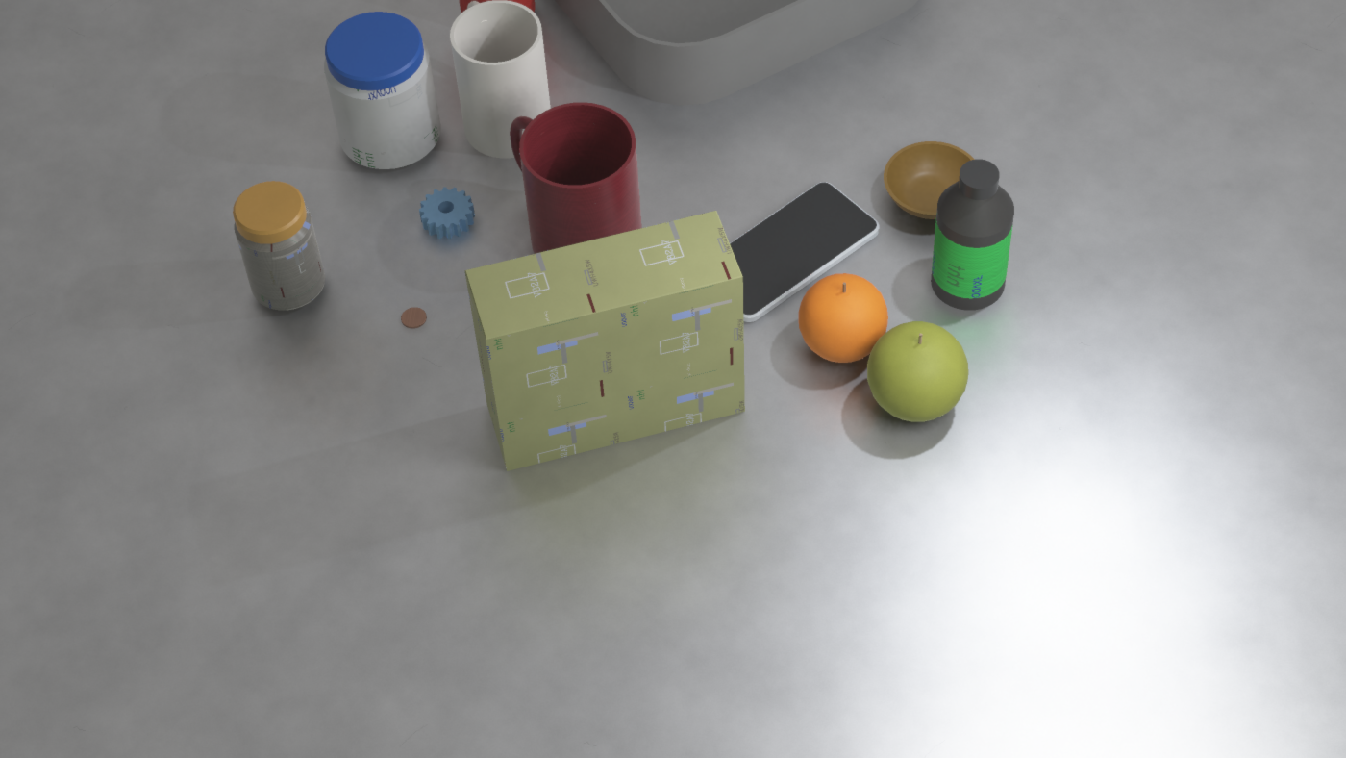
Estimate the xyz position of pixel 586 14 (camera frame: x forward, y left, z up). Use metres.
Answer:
(1.978, 0.074, 0.315)

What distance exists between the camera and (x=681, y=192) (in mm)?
1893

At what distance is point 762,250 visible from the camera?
1842mm

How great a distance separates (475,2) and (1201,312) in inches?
25.39

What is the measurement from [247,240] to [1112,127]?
0.723m

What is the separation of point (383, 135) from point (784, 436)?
428 mm

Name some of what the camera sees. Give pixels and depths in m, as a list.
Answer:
- coin (413, 317): 1.820 m
- phone (798, 245): 1.844 m

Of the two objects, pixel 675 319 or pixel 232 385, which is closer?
pixel 675 319

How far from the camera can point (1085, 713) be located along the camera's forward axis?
158.9 cm

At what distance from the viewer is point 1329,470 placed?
1705 mm

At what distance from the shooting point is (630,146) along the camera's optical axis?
5.909 ft

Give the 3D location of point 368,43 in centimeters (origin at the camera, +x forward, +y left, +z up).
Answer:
(185.7, 24.7, 27.2)

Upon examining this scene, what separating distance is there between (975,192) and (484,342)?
392 millimetres

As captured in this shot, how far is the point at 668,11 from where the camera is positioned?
201.9cm

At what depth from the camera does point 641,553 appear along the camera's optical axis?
168.1 cm

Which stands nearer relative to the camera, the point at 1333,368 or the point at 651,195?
the point at 1333,368

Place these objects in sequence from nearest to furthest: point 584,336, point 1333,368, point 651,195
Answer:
point 584,336
point 1333,368
point 651,195

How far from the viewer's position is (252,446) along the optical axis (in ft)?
5.748
